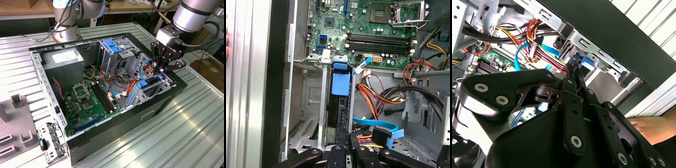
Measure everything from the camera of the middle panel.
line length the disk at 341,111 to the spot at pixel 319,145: 5.2 cm
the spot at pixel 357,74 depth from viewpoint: 32.3 cm
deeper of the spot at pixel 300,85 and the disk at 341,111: The spot at pixel 300,85
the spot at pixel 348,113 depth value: 18.3 cm
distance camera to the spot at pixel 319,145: 17.8 cm
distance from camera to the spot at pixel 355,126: 26.4 cm
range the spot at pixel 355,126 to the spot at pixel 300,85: 14.4 cm
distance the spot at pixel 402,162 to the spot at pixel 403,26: 29.7 cm
